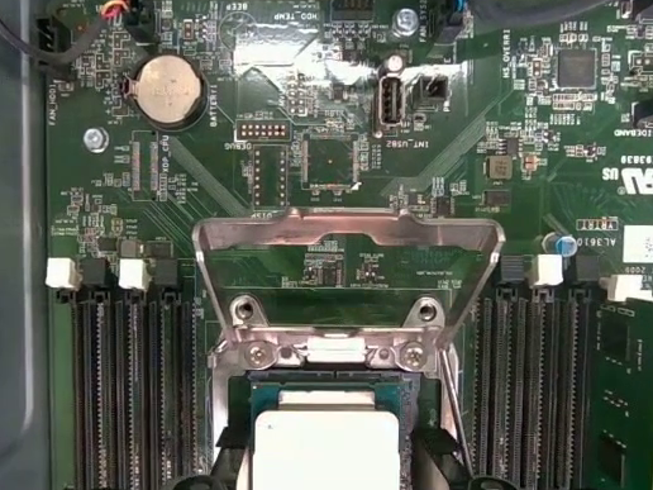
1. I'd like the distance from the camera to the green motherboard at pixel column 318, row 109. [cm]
15.6
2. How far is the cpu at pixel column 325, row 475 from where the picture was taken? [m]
0.146
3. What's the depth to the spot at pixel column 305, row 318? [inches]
6.2
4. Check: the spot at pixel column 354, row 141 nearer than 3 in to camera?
No.
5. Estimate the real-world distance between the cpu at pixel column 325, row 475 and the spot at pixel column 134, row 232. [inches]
3.7
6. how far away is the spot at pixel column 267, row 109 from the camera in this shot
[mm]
156
